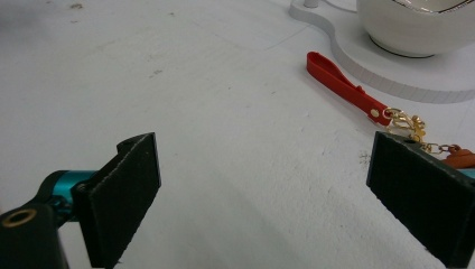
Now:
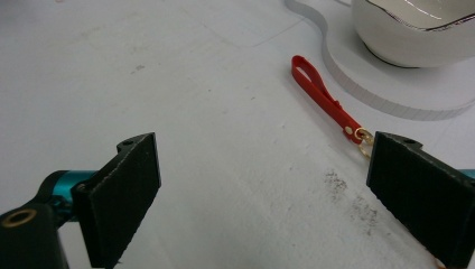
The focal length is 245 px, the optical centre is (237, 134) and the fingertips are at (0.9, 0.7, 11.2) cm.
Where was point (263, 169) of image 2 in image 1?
[296, 155]
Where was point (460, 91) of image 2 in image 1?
[473, 74]
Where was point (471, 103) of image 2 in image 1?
out of view
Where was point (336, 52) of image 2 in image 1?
[347, 48]
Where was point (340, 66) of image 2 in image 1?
[353, 59]
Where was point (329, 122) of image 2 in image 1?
[352, 109]
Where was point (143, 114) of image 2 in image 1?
[166, 112]
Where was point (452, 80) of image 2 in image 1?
[462, 66]
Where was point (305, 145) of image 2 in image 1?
[332, 131]
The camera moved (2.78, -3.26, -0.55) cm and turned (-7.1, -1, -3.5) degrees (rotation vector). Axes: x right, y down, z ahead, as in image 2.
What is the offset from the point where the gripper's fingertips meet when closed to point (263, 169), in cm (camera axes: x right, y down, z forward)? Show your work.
Same point in image 1: (296, 155)
Lens distortion: small
With the camera's turn undone = (296, 155) rotated by (7.1, 1, 3.5) degrees = (300, 128)
Shift in y = 128 - 169 = -41 px
Pixels from centre = 128 - 134 = -6 px
Depth = (focal length × move down - pixels from centre × move ahead) / shift = (245 × (-3.26) - (-6) × (-0.55)) / (-41) = (-798.7 - 3.3) / (-41) = -802 / (-41) = 19.6 cm
Right of the camera = (x - centre x) × depth / focal length = (263 - 237) × 19.6 / 245 = 2.1 cm
Down from the camera = (y - centre y) × depth / focal length = (169 - 134) × 19.6 / 245 = 2.8 cm
From the fingertips = (right, down, depth) - fingertips = (2.1, 2.8, 19.6) - (0.9, 0.7, 11.2) = (1.2, 2.1, 8.4) cm
Between the fingers? no
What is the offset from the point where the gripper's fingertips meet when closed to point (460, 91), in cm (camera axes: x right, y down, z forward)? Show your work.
Same point in image 1: (473, 74)
Lens distortion: small
With the camera's turn undone = (473, 74) rotated by (7.1, 1, 3.5) degrees = (495, 55)
Shift in y = 55 - 91 = -36 px
Pixels from centre = 55 - 134 = -79 px
Depth = (focal length × move down - pixels from centre × move ahead) / shift = (245 × (-3.26) - (-79) × (-0.55)) / (-36) = (-798.7 - 43.45) / (-36) = -842.15 / (-36) = 23.4 cm
Right of the camera ≈ 21.6 cm
Down from the camera ≈ -4.1 cm
From the fingertips = (right, down, depth) - fingertips = (21.6, -4.1, 23.4) - (0.9, 0.7, 11.2) = (20.7, -4.8, 12.2) cm
Between the fingers? no
